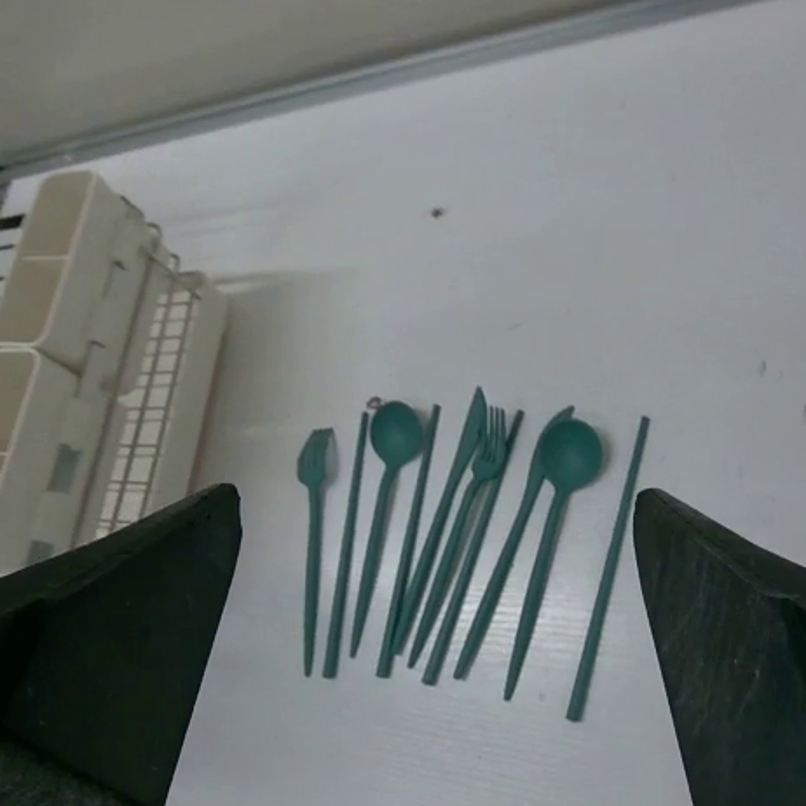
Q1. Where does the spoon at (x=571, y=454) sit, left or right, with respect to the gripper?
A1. right

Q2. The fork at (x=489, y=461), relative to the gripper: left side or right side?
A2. right

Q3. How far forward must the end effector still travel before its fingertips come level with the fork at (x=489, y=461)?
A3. roughly 19.4 centimeters

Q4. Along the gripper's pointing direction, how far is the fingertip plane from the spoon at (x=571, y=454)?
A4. roughly 18.2 centimeters

